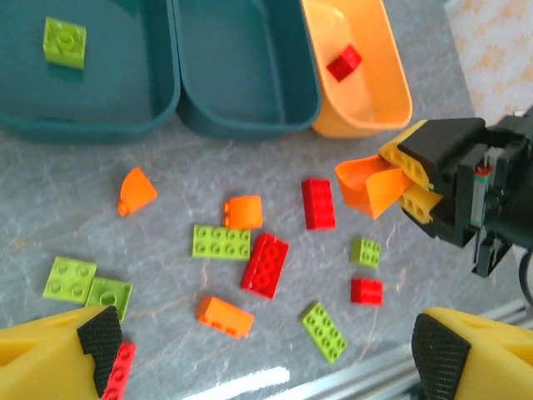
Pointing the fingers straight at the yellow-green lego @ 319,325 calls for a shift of 6.1 centimeters right and 22.1 centimeters down.
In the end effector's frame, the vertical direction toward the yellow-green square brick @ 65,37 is up.
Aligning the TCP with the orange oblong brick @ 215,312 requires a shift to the left.
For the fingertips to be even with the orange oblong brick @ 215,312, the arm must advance 15.7 centimeters.
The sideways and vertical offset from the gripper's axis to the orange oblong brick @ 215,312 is 4.7 centimeters left and 15.3 centimeters down.
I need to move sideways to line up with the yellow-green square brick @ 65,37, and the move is 18.8 centimeters left.
